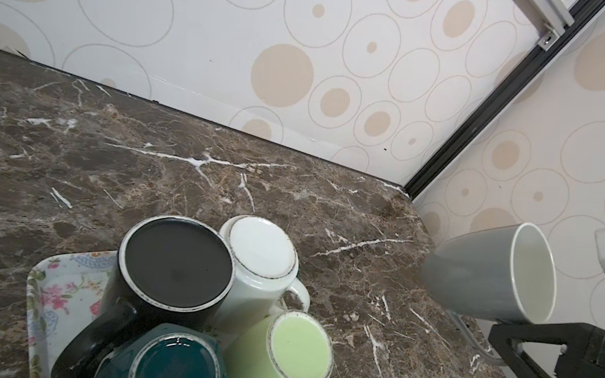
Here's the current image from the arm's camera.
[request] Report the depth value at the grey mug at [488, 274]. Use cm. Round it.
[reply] 26
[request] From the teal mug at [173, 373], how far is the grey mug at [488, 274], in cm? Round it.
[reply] 24
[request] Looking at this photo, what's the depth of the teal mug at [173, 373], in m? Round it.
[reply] 0.19
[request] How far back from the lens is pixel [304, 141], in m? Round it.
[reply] 0.69
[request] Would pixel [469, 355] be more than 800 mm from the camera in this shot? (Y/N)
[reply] N
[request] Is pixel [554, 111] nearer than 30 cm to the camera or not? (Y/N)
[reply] N
